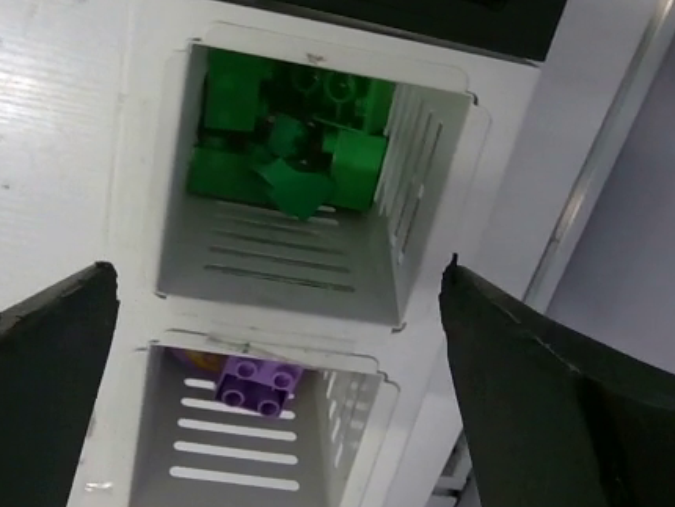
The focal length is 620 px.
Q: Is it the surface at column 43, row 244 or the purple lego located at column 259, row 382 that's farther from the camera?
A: the surface at column 43, row 244
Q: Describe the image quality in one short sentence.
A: The image is somewhat soft and grainy, with a bright glare on the left.
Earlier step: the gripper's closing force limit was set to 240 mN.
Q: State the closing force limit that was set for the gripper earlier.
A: 240 mN
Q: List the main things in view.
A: white slotted bins, green blocks, purple block, dark gripper fingers
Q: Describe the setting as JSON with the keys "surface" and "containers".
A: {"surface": "white", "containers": "white bins with slotted sides"}
